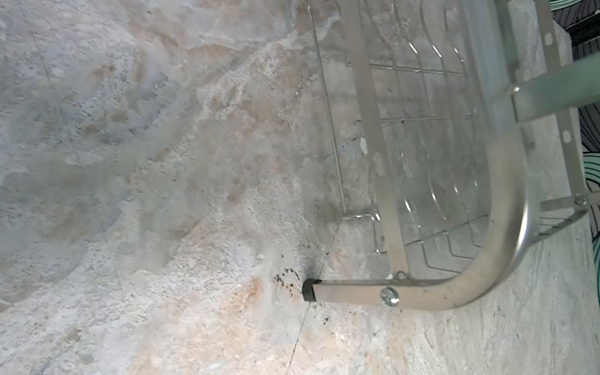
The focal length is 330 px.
Give me the depth of the spot at pixel column 528, row 267. Give it in cm. Roughly is fine. Digits only.

45

I'd like the distance from the camera to the spot at pixel column 303, row 195. Give it in cm. Roughly is fine. Digits only.

25

Find the real distance, not the image one, between the spot at pixel column 66, row 254 and the spot at pixel column 528, row 267. Give it in cm. Roughly is fine. Digits only.

52

Distance of the spot at pixel column 97, row 339 from the lens? Give it in cm. Roughly is fine. Digits only.

16

Which one is farther, camera-wise: the spot at pixel column 96, row 136 or the spot at pixel column 329, row 315?

spot at pixel column 329, row 315

Distance from the spot at pixel column 303, row 195 to the spot at pixel column 65, row 216? Give it in cm. Roughly is fine. Digits only.

15

Measure the spot at pixel column 97, row 339 to the spot at pixel column 329, row 315, straight line. Give it in cm. Roughly is fine. Digits only.

16

I'd like the distance from the camera to the spot at pixel column 65, row 216. Give it in cm. Roughly is fine. Digits only.

16

